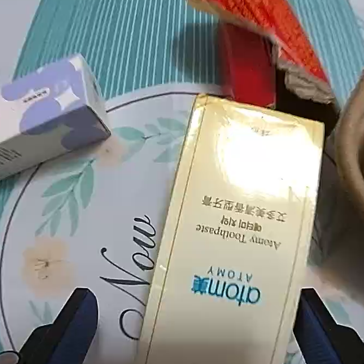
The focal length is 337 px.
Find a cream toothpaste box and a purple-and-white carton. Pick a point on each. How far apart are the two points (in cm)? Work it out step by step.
Cream toothpaste box: pixel (236, 243), depth ≈ 10.7 cm
Purple-and-white carton: pixel (23, 124), depth ≈ 13.6 cm
Offset in the image plane ≈ 10.3 cm
Depth offset = 13.6 − 10.7 = 2.9 cm
Distance = √(offset in the image plane² + depth offset²) = √(10.3² + 2.9²) = 10.7 cm
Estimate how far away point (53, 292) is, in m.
0.152
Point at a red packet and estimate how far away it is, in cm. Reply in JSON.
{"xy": [257, 24], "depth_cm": 12.3}
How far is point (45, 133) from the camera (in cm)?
14.3
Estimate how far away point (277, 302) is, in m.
0.103
